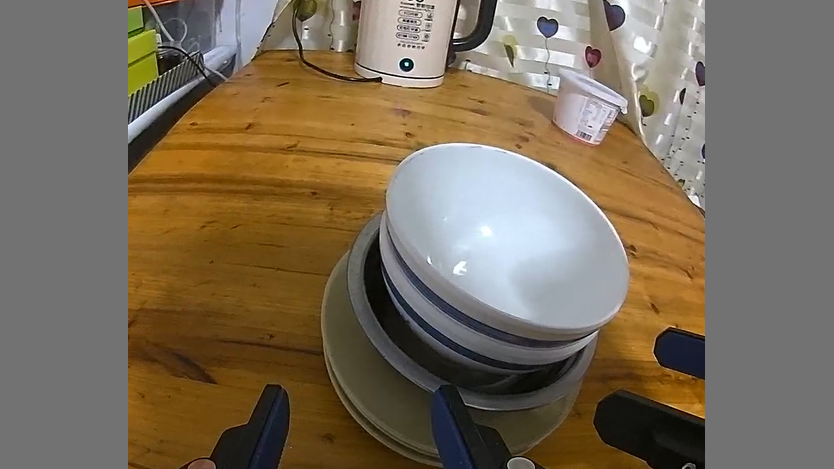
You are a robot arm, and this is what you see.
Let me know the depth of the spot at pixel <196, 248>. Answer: 23.7 cm
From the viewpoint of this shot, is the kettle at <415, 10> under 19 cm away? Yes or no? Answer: No
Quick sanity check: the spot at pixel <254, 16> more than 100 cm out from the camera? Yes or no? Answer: No
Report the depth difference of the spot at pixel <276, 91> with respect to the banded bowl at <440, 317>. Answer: 33.8 cm
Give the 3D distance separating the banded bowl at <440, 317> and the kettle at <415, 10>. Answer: 48.9 cm
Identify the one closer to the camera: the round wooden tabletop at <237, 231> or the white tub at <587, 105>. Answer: The round wooden tabletop
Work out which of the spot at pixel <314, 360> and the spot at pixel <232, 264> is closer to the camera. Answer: The spot at pixel <314, 360>
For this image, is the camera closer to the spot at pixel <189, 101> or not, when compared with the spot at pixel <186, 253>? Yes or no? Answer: No
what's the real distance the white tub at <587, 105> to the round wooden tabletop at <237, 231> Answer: 49.5 cm
